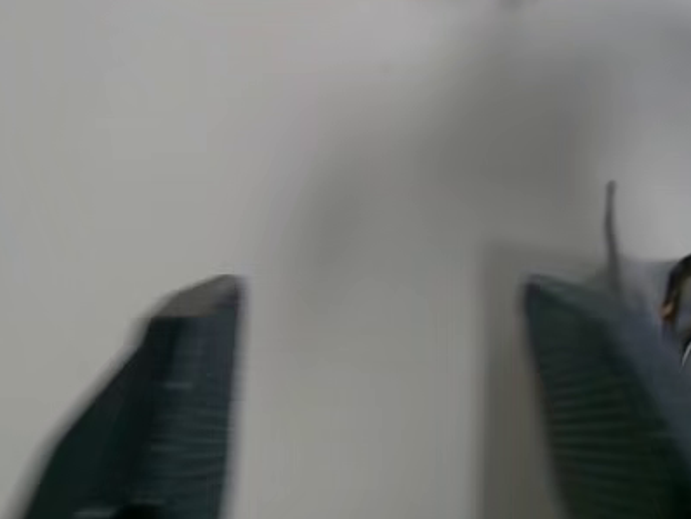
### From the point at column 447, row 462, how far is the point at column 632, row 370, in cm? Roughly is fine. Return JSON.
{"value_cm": 14}

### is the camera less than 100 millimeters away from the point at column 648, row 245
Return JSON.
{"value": false}

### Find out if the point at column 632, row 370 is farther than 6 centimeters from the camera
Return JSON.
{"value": true}

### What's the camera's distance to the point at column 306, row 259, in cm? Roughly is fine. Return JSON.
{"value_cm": 23}

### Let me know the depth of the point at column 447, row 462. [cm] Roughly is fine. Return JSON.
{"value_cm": 20}

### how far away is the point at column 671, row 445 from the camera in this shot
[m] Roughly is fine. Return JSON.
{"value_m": 0.06}

